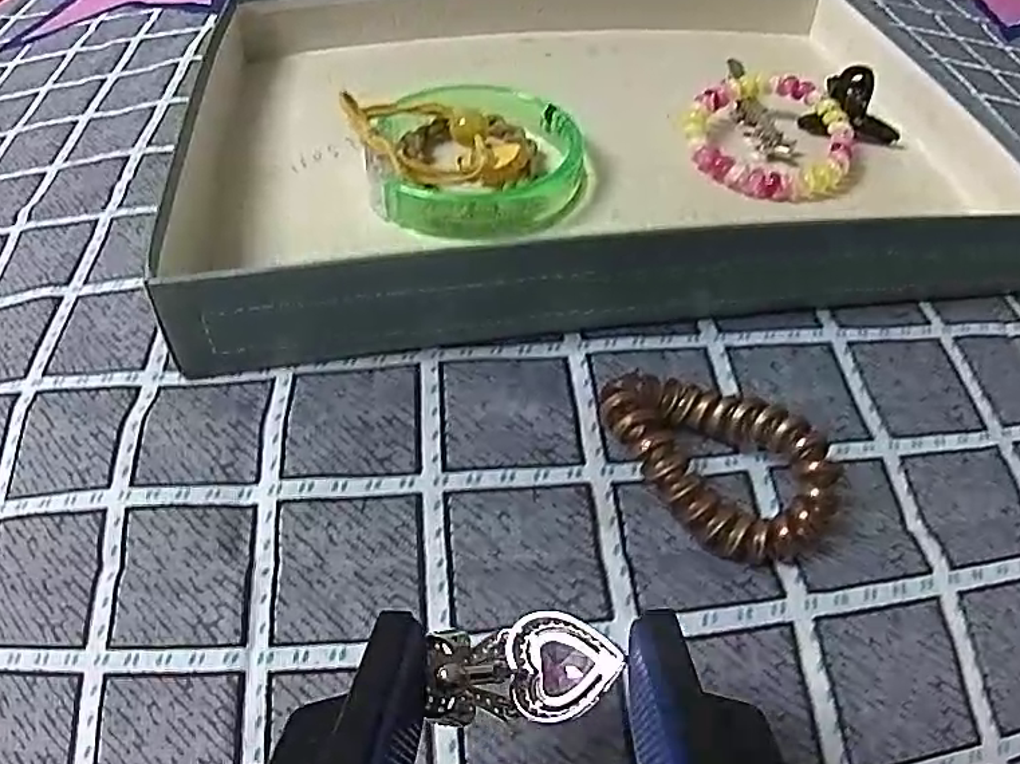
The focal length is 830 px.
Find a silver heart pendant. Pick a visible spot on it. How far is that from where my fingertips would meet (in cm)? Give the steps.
Where the fingertips would meet: pixel (527, 638), depth ≈ 13.1 cm
Silver heart pendant: pixel (559, 664), depth ≈ 13.0 cm
Ahead = object depth − fingertip depth = 13.0 − 13.1 = -0.1 cm
Right of the fingertips ≈ 0.5 cm
Down from the fingertips ≈ 0.4 cm
Straight-line distance = √(ahead² + right² + down²) = √((-0.1)² + 0.5² + 0.4²) = 0.6 cm
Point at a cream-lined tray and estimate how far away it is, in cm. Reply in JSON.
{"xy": [559, 40], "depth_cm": 35.5}
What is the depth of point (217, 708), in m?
0.157
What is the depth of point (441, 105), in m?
0.276
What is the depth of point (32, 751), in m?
0.146
